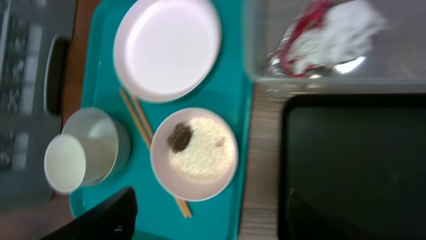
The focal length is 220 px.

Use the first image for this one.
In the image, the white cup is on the left.
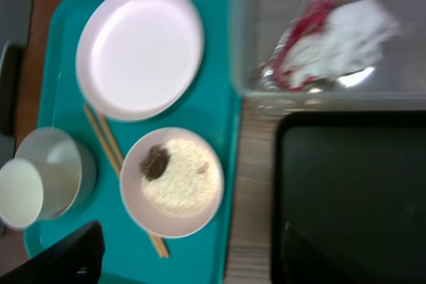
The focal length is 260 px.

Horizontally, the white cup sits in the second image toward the left.
